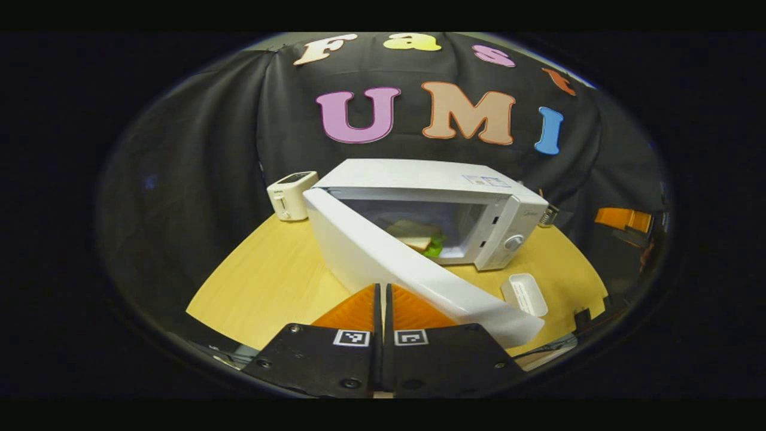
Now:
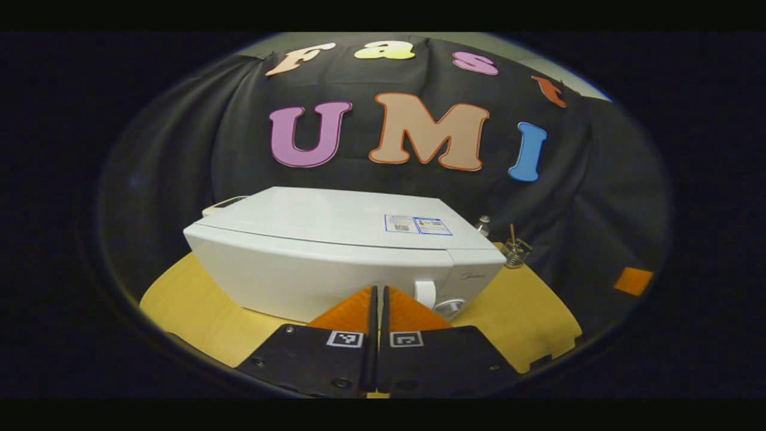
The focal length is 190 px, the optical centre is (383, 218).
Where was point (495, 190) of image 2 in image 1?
[525, 161]
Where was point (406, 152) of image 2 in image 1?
[452, 130]
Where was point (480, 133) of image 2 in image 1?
[510, 115]
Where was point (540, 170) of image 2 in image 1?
[560, 145]
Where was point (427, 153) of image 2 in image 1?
[469, 130]
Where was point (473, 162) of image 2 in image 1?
[506, 138]
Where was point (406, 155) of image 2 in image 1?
[453, 132]
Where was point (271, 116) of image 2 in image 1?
[319, 100]
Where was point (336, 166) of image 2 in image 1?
[390, 142]
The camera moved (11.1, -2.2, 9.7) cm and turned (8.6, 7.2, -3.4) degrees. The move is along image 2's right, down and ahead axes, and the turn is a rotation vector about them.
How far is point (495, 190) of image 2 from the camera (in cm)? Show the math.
Same point in image 1: (525, 161)
Lens distortion: too large to triangulate
Estimated depth: about 56.9 cm
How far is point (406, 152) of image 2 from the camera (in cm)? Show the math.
Same point in image 1: (452, 130)
Lens distortion: too large to triangulate
Estimated depth: about 53.4 cm
